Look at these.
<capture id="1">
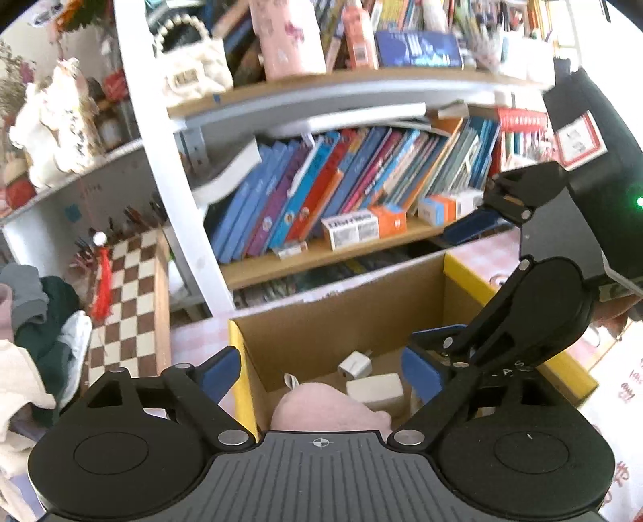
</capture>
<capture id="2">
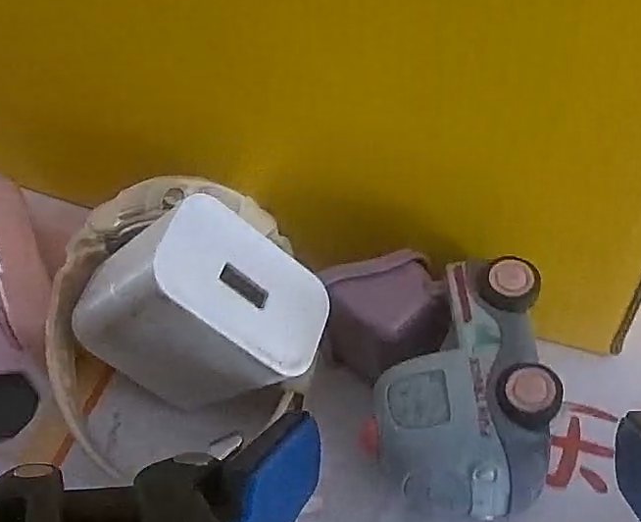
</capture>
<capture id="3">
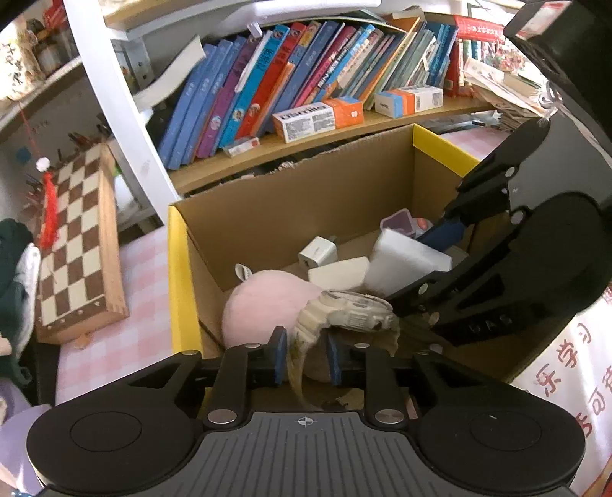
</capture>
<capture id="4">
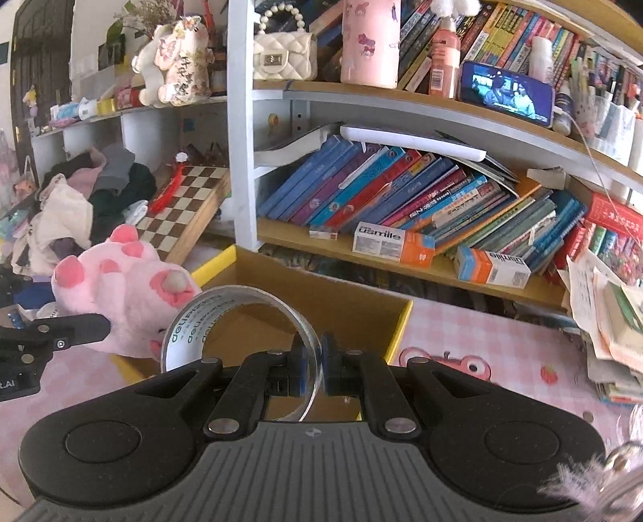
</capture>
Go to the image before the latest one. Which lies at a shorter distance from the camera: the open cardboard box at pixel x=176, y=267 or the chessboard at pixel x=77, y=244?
open cardboard box
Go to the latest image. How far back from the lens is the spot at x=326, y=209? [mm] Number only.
581
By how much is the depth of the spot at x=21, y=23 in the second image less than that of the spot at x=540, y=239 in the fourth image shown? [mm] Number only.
259
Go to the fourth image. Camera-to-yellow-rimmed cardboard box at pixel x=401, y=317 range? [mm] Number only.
293
